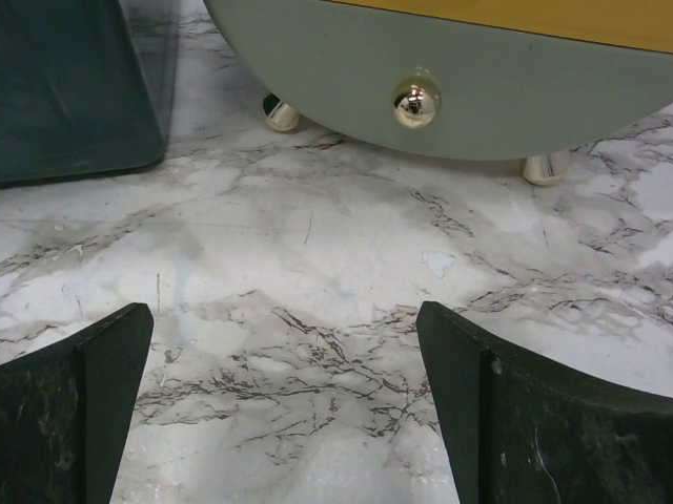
Prompt: distance from camera to the point at (578, 74)?
Options: 192 millimeters | 312 millimeters
Response: 192 millimeters

Prompt: in the picture how much farther away the point at (235, 467) is than the point at (111, 324)
Options: 151 millimeters | 63 millimeters | 98 millimeters | 232 millimeters
Response: 63 millimeters

Prompt: In this picture, how far from the camera is the point at (596, 432)?
Options: 62 millimeters | 125 millimeters
Response: 62 millimeters

Prompt: Tell me the distance from the camera to the point at (127, 256).
Options: 159 millimeters | 111 millimeters | 228 millimeters | 78 millimeters
Response: 228 millimeters

Prompt: Camera distance of the point at (165, 312)?
Options: 414 millimeters | 805 millimeters | 213 millimeters | 1565 millimeters
Response: 213 millimeters

